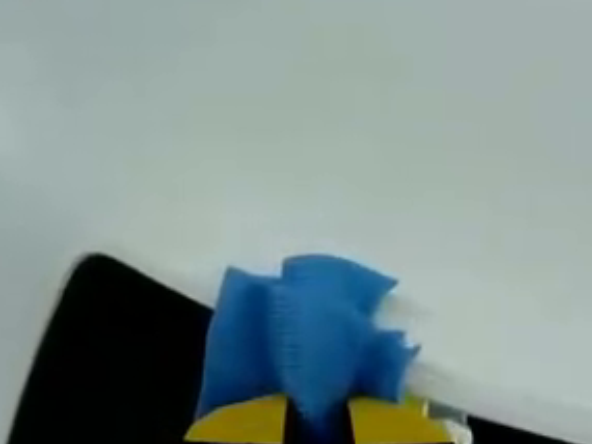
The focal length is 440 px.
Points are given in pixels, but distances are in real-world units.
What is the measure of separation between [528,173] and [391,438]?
0.357ft

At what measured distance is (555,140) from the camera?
146mm

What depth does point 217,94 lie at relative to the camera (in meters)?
0.19

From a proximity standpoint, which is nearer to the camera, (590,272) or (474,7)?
(590,272)

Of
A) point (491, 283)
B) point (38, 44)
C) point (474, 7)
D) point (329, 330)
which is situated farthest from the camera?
point (38, 44)

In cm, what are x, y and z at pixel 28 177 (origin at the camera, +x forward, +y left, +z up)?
(20.1, 14.3, 2.2)

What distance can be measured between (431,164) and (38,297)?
179mm

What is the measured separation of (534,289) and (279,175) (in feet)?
0.34

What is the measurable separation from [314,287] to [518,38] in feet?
0.47

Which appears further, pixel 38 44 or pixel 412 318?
pixel 38 44

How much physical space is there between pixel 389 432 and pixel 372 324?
33mm

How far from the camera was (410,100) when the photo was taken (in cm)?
16.5

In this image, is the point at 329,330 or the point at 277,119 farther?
the point at 277,119

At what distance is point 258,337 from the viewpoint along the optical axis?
119 mm

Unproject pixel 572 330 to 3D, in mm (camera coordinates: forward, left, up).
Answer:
(124, -93, -38)

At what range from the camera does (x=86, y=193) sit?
7.35 inches

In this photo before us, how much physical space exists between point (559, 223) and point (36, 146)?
0.822 ft

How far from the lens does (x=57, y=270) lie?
0.18 m

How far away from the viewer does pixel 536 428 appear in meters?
0.12

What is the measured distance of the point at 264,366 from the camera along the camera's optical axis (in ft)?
0.38

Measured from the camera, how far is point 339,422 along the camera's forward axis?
0.332 ft

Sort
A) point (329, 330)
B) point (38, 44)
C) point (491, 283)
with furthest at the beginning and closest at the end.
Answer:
point (38, 44) > point (491, 283) > point (329, 330)

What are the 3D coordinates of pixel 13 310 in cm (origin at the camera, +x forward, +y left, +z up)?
(17.6, 13.6, -4.4)
